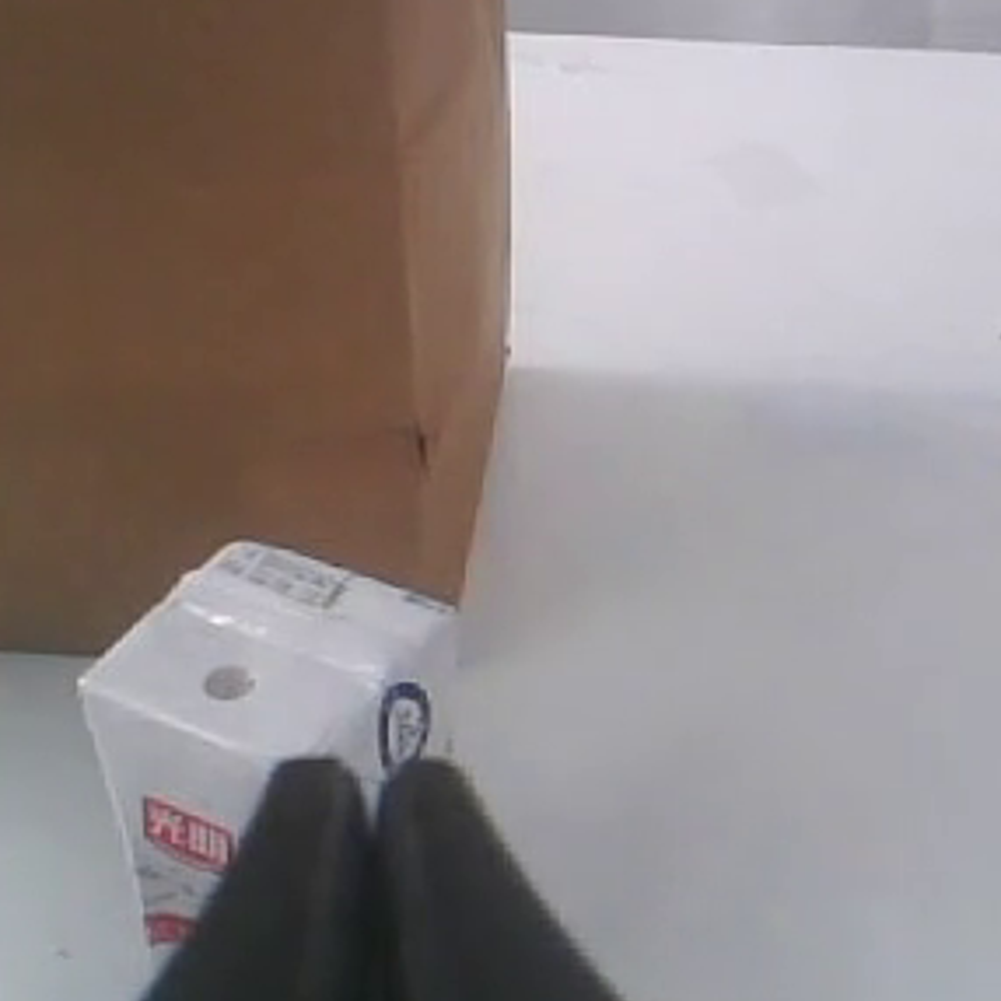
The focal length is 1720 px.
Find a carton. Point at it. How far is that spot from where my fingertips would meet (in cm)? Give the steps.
Where the fingertips would meet: at (330, 888), depth: about 12.0 cm
Carton: at (243, 722), depth: about 26.4 cm
Forward = object depth - fingertip depth = 26.4 - 12.0 = 14.4 cm
Right of the fingertips: about -1.4 cm
Down from the fingertips: about 1.3 cm
Distance = sqrt(forward^2 + right^2 + down^2) = sqrt(14.4^2 + (-1.4)^2 + 1.3^2) = 14.5 cm
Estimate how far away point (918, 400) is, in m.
0.486
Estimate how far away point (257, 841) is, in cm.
9.9
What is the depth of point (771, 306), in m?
0.537
